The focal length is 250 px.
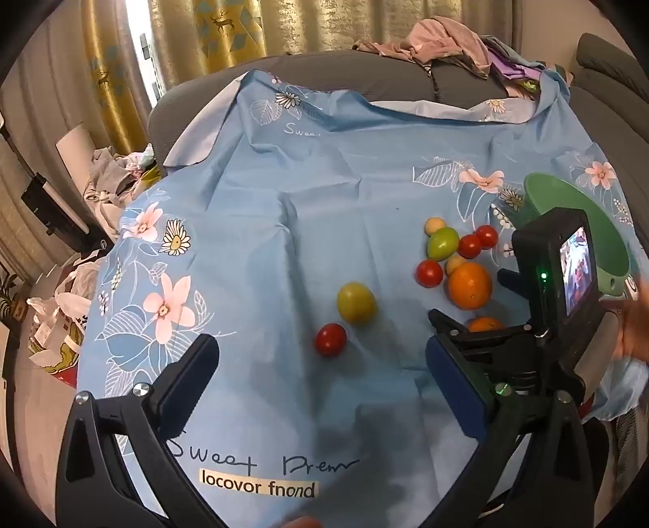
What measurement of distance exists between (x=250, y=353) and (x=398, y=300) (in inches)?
5.98

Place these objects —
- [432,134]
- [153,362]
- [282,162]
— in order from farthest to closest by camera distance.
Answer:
[432,134], [282,162], [153,362]

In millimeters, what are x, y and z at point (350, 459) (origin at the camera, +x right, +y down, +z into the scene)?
(17, 134, 133)

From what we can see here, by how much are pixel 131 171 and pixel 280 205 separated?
0.519 m

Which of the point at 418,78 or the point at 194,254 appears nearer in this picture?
the point at 194,254

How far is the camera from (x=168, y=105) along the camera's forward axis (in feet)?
1.445

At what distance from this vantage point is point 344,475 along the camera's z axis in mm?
125

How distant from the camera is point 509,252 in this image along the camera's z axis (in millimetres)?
243

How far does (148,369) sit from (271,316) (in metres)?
0.153

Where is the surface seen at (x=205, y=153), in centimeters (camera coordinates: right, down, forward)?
(-28.9, -26.8, 50.4)

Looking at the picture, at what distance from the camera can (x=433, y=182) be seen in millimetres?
338

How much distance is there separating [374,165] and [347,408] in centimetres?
34.5

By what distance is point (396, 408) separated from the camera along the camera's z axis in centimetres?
14.7

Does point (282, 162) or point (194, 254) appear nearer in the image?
point (194, 254)

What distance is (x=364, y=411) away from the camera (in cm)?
14.8

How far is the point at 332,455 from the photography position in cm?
13.9

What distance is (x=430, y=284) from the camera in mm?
238

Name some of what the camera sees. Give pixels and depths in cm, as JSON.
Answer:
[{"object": "blue floral cloth", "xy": [308, 171], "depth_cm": 35.1}, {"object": "yellow-green round fruit", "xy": [356, 303], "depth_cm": 21.1}, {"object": "small red tomato", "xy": [331, 339], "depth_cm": 20.0}]
